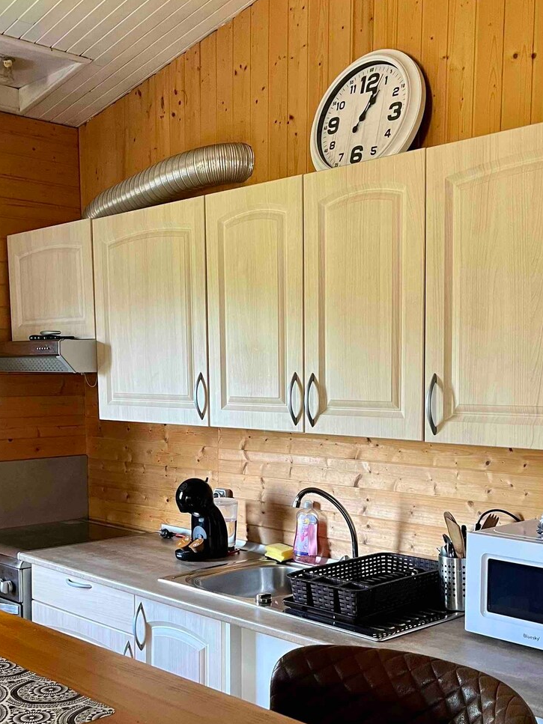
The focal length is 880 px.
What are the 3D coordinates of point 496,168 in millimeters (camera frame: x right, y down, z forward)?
(521, -447, 2124)

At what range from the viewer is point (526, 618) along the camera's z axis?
200cm

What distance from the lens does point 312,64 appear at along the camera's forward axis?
2.99m

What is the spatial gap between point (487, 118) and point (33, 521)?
8.20 feet

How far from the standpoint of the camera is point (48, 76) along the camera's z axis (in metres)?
3.60

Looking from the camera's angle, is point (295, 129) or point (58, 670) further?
point (295, 129)

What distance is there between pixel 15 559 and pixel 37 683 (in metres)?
1.80

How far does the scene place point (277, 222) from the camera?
2669 millimetres

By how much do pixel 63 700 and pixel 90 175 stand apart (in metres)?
2.95

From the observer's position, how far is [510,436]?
6.85ft

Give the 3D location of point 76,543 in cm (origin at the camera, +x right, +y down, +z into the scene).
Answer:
(-78, 72, 344)

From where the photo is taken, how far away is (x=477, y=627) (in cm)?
210

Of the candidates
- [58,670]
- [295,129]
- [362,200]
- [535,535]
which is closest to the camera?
[58,670]

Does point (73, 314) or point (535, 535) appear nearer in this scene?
point (535, 535)

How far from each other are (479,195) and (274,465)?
1372 mm

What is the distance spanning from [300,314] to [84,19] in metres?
1.39

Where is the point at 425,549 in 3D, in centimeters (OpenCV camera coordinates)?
(47, 58, 270)

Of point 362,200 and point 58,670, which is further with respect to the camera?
point 362,200

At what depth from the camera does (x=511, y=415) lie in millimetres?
2090

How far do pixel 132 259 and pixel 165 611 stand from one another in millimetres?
1268

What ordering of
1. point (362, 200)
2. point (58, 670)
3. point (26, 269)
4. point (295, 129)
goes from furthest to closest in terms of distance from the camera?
point (26, 269)
point (295, 129)
point (362, 200)
point (58, 670)

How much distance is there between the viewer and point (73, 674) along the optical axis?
154 cm

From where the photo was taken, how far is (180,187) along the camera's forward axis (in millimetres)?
3264
